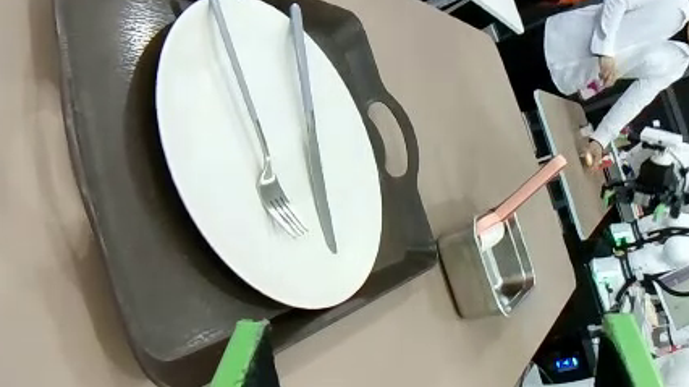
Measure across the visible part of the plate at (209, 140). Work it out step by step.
Physical size ~ 25.1 cm
Edges: (194, 3), (342, 300)
Size in the image = sqrt((342 - 194)**2 + (300 - 3)**2) = 332 px
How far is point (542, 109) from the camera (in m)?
2.217
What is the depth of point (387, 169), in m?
0.638
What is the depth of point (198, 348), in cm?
33.0
